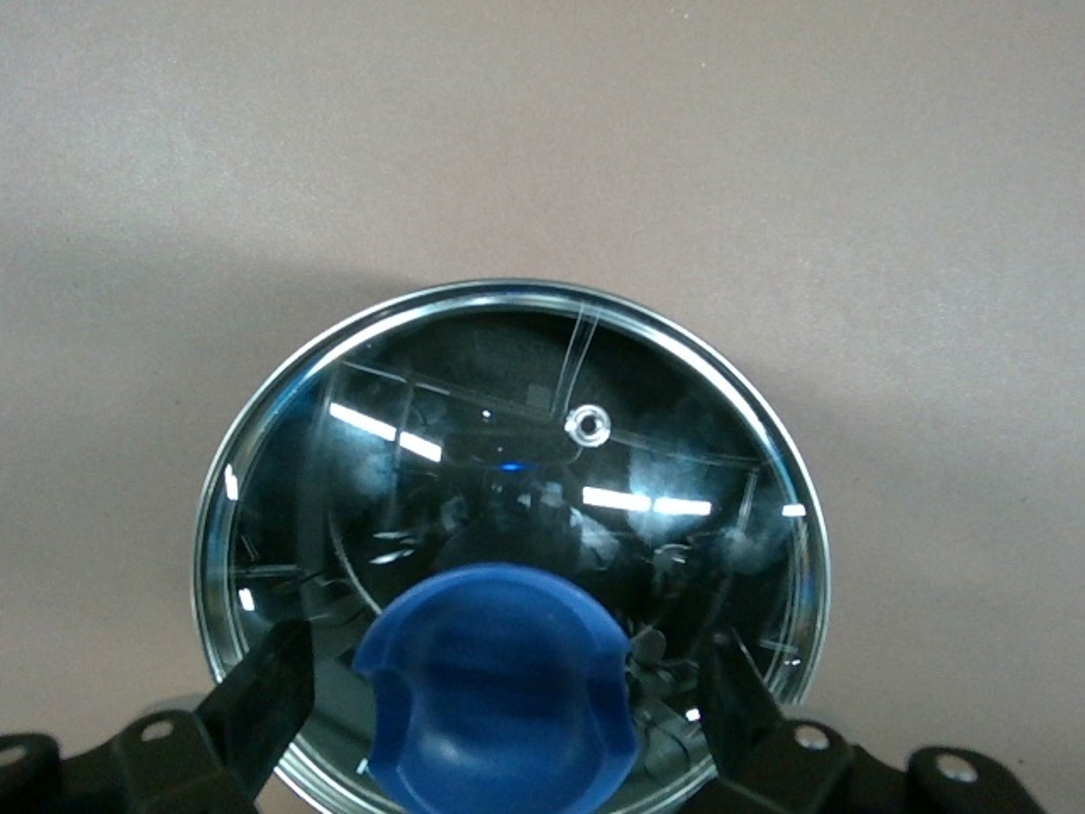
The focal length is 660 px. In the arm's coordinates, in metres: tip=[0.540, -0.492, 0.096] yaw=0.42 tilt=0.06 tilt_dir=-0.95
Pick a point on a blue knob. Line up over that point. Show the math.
Blue knob: pixel (492, 696)
Where the gripper would land: (506, 662)
Gap right in the picture ≈ -0.001 m
Gap up in the picture ≈ 0.008 m (measured parallel to the ground, though from here the point appears below the landing spot)
Picture right, in the arm's axes = (cos(yaw), sin(yaw)) = (cos(0.42), sin(0.42)) = (0.913, 0.408)
Picture up, in the arm's axes = (-sin(yaw), cos(yaw)) = (-0.408, 0.913)
Move = gap right × picture right + gap up × picture up = -0.001 × (0.913, 0.408) + 0.008 × (-0.408, 0.913) = (-0.004, 0.007) m
New position = tip + move = (0.540, -0.492) + (-0.004, 0.007) = (0.536, -0.485) m
Length of the move = √((-0.004)² + 0.007²) = 0.008 m
Lined up before moving (within 0.02 m)? 0.008 < 0.02, so yes
